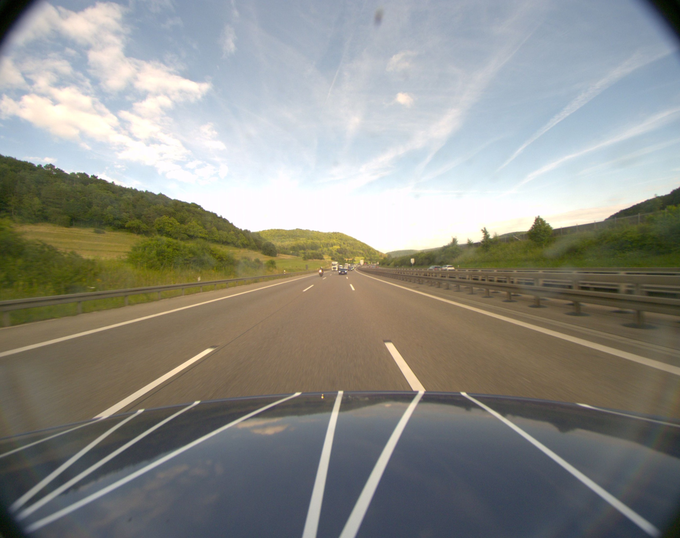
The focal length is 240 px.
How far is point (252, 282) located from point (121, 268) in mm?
11815

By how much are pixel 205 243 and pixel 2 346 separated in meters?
29.2

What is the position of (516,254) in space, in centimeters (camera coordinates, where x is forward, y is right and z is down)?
(4686, 3444, -335)

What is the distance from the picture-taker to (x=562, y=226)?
1696 inches

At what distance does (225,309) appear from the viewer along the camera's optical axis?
33.0ft

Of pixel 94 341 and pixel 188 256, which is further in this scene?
pixel 188 256

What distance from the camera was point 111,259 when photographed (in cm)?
2035

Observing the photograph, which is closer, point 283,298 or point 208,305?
point 208,305

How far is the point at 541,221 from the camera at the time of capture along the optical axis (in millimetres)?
42777

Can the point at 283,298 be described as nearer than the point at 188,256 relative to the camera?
Yes

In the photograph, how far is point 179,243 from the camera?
2460 centimetres

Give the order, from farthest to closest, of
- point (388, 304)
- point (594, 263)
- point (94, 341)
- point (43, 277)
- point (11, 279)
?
point (594, 263), point (43, 277), point (11, 279), point (388, 304), point (94, 341)

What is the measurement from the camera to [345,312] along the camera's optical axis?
892cm

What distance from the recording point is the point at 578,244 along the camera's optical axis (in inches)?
1478

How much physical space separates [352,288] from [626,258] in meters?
36.1

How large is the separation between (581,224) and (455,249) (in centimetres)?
3078

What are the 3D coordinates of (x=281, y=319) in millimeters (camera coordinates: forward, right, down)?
(7958, -1979, 1590)

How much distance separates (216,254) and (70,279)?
20.4 meters

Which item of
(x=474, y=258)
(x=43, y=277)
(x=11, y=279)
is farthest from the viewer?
(x=474, y=258)

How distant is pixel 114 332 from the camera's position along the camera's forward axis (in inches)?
262

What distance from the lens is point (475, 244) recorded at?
71.3m

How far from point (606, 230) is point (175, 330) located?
50.8m

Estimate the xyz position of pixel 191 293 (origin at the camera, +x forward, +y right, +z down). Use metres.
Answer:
(16.56, -10.40, 1.48)
